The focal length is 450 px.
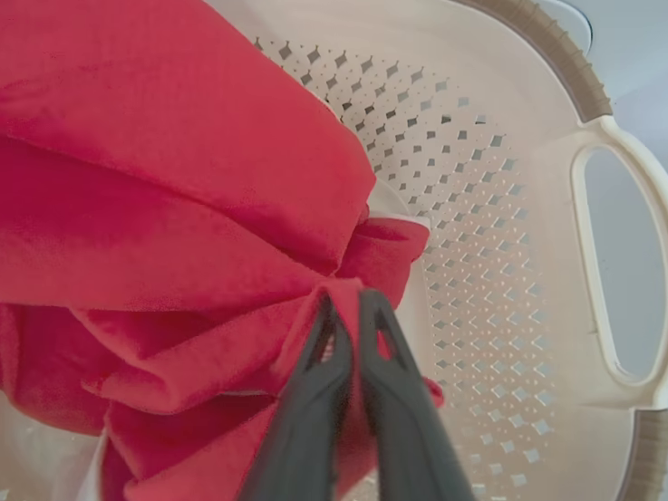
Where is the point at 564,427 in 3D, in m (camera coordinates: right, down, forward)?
(0.094, 0.072, 0.177)

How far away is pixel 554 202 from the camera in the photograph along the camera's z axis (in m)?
0.18

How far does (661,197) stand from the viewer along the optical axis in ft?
0.44

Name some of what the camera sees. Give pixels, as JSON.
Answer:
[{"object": "clothes", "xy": [48, 142]}, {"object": "basket", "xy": [646, 215]}]

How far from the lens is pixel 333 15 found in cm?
17.1

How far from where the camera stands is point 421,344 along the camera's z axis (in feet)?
0.86

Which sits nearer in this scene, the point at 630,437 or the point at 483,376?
the point at 630,437

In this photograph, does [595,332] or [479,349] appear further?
[479,349]

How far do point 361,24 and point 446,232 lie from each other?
0.12 m

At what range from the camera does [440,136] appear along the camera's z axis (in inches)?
8.31

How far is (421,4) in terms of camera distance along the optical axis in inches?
6.45

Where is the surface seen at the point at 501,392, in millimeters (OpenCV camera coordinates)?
(79, 67, 207)

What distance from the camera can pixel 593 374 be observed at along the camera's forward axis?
170mm

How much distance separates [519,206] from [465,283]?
5.4 cm

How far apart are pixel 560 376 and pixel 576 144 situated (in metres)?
0.10

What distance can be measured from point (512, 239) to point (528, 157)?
0.04 m

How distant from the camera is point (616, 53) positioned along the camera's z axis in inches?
7.78

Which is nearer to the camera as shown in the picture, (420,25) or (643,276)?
(420,25)
